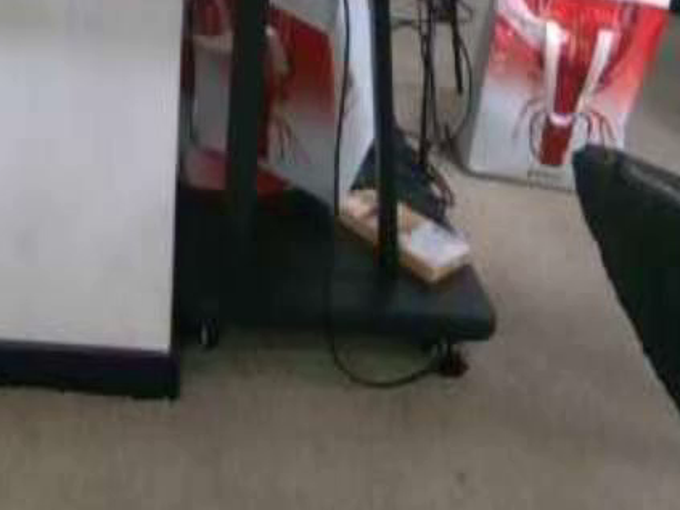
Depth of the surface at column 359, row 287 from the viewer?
1078 mm or so.
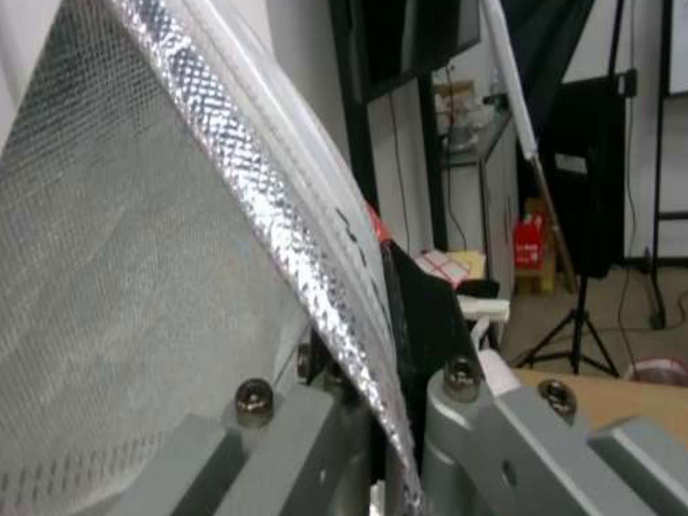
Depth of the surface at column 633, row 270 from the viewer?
2451 mm or so.
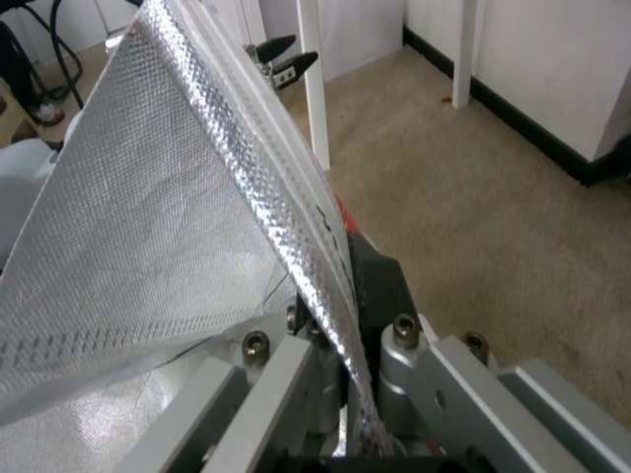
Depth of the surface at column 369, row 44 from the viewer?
1425 mm or so.
